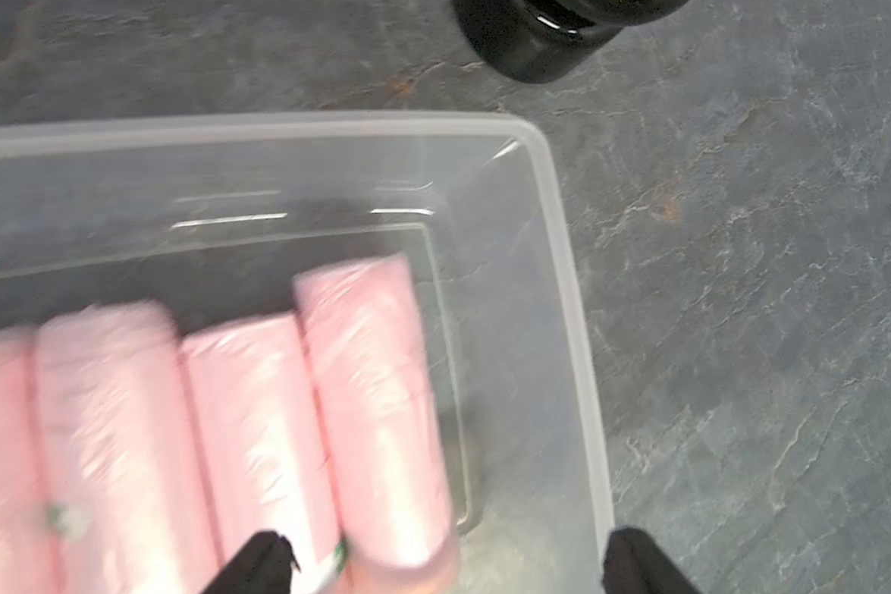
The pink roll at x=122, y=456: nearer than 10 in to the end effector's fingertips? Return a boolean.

True

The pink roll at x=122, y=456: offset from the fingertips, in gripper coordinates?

Left by 4.2 in, then down by 1.6 in, then forward by 2.5 in

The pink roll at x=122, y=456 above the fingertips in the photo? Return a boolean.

True

